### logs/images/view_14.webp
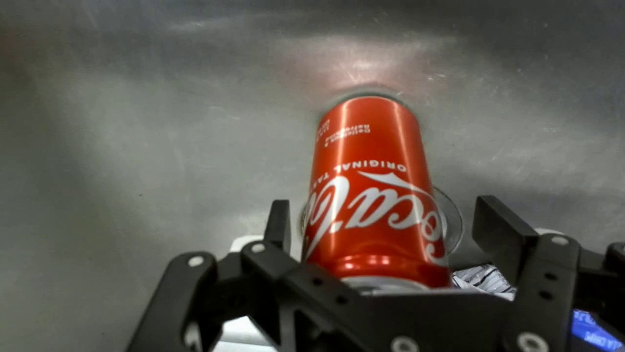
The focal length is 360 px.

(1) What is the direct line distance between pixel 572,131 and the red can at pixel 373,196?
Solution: I'd say 128 mm.
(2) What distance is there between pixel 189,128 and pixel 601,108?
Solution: Straight line: 214 mm.
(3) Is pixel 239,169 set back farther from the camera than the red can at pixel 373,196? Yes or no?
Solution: yes
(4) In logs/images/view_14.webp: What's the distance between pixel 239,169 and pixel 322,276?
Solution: Around 143 mm, point to point.
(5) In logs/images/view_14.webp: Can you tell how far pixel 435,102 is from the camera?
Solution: It's about 183 mm away.
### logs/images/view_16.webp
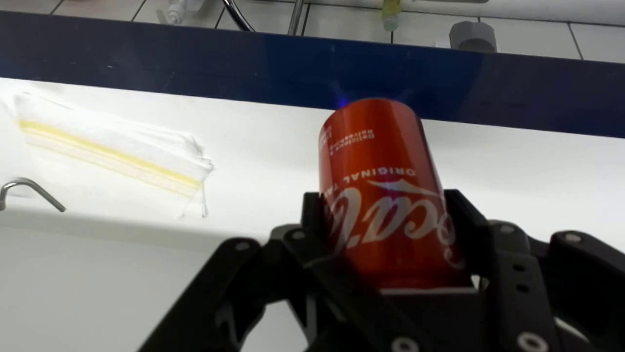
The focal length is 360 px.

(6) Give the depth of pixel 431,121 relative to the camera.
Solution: The depth is 231 mm.
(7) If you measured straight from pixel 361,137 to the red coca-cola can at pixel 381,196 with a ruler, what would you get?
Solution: I get 34 mm.
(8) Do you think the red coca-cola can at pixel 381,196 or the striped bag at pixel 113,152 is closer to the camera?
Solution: It looks like the red coca-cola can is nearer.
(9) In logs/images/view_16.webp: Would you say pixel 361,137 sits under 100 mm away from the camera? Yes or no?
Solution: no
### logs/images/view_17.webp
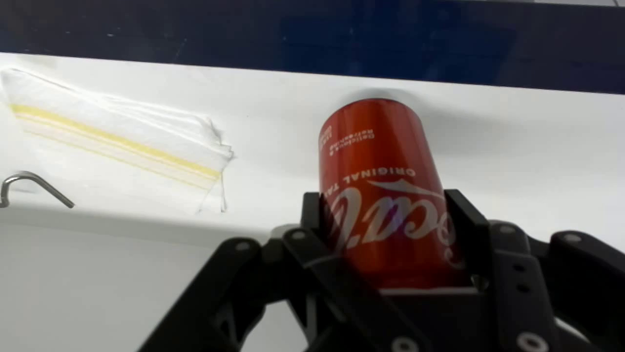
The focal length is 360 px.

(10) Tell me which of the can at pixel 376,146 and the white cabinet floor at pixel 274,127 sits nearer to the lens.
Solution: The can is closest.
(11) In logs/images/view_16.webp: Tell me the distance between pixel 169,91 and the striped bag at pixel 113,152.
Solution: I'd say 110 mm.
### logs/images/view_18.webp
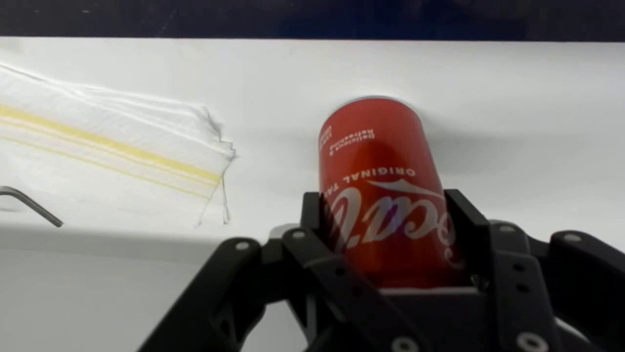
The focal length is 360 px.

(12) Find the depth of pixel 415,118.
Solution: 179 mm or so.
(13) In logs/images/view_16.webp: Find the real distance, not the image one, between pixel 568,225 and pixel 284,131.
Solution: That's roughly 265 mm.
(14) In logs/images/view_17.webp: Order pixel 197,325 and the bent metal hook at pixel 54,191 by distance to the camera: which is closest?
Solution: Pixel 197,325 is nearer the lens.
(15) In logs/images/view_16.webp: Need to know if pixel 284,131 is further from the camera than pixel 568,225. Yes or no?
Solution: no
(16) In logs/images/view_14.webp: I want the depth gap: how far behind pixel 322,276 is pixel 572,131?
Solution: 94 mm behind.
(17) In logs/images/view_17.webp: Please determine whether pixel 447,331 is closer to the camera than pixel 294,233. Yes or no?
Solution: yes
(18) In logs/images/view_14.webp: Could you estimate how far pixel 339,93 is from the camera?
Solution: 184 mm or so.
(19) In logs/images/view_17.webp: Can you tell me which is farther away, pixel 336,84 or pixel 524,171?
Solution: Pixel 524,171 is the more distant one.
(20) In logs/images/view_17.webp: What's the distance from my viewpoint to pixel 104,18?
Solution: The camera is 224 mm from pixel 104,18.
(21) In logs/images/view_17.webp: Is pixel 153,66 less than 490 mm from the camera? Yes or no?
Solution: yes
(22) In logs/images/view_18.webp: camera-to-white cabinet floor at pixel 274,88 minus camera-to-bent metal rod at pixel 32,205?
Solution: My estimate is -149 mm.
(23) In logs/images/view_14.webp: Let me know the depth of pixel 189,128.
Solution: 202 mm from the camera.
